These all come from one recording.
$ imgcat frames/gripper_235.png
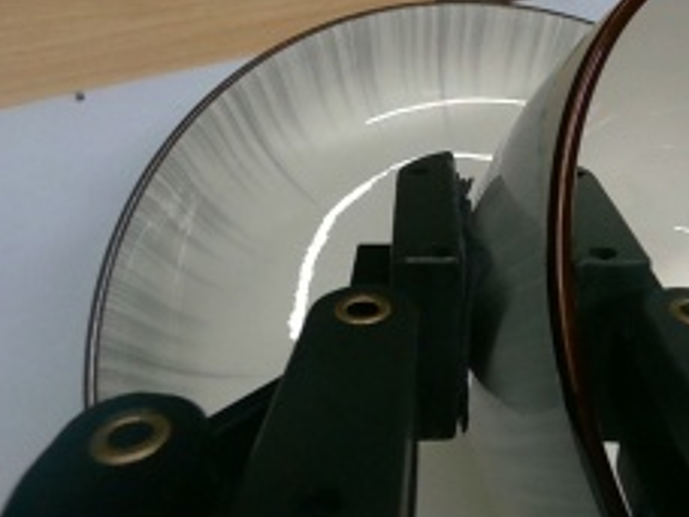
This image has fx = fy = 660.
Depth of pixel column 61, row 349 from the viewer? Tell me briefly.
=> Estimated at 149 millimeters.
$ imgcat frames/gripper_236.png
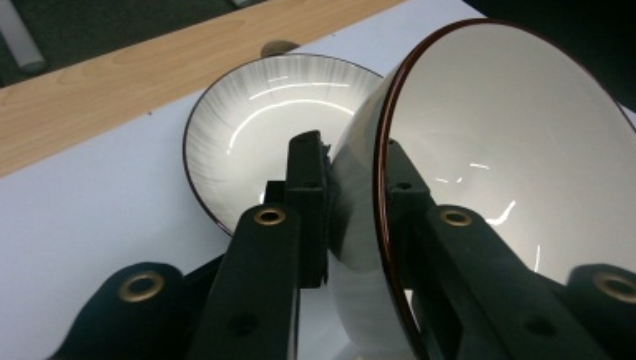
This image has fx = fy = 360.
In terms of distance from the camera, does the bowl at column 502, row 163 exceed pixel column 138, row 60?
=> No
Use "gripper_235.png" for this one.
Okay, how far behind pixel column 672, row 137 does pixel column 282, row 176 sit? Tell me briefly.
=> 48 millimeters, approximately.
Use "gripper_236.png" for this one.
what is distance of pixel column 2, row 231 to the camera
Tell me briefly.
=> Estimated at 210 millimeters.
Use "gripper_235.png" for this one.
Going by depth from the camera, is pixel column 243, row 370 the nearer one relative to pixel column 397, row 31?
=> Yes
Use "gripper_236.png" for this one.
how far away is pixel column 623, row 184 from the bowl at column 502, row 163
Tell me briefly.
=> The distance is about 36 millimeters.
